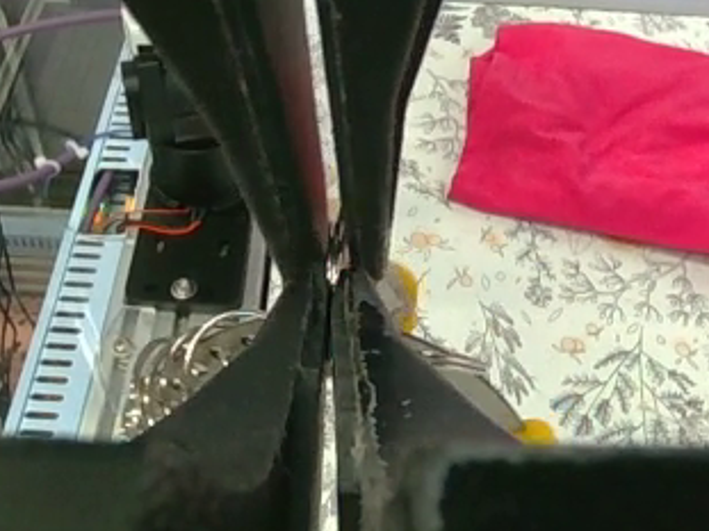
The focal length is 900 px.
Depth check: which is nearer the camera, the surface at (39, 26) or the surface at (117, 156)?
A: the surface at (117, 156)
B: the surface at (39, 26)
A
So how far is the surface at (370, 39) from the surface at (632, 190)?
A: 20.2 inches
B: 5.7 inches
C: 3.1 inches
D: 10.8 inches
A
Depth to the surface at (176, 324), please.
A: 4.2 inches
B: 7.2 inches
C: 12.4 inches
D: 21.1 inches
D
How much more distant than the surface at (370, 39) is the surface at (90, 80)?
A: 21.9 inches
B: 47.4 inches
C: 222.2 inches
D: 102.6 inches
A
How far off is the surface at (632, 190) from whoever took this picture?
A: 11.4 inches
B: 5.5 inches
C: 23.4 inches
C
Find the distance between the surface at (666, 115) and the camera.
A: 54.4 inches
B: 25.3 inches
B
